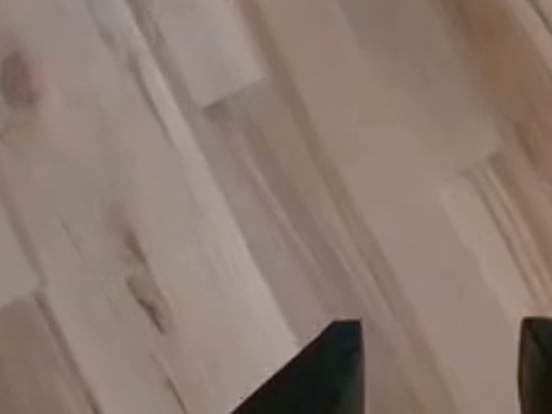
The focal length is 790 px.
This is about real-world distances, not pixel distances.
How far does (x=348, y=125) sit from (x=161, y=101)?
93 mm

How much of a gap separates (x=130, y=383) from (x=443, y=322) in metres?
0.143

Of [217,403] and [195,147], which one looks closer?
[217,403]

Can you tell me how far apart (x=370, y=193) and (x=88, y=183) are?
0.442ft

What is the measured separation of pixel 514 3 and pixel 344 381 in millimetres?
337

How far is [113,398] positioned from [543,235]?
8.15 inches

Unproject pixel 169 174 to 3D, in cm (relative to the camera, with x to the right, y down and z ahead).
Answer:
(-4.9, -1.6, 38.4)

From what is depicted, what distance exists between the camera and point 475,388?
1.105ft

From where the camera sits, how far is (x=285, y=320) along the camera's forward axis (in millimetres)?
358

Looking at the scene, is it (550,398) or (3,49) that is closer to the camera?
(550,398)

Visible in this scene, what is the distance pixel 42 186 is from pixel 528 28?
0.247m

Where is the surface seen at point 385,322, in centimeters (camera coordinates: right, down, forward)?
(5.0, 5.2, 35.0)

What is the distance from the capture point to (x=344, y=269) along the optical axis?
359mm

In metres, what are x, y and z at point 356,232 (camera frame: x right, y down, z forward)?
(0.038, 0.012, 0.363)

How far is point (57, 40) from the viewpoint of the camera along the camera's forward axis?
0.412m

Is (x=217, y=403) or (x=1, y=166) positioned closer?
(x=217, y=403)

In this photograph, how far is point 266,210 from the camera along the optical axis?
372 mm

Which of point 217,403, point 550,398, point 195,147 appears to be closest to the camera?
point 550,398

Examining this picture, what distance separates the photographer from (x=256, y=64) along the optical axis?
39.2 centimetres

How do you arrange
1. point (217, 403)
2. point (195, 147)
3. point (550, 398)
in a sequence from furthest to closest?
point (195, 147)
point (217, 403)
point (550, 398)

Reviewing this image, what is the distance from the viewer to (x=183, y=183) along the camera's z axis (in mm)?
382

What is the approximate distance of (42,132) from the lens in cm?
40.0

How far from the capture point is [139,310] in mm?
369
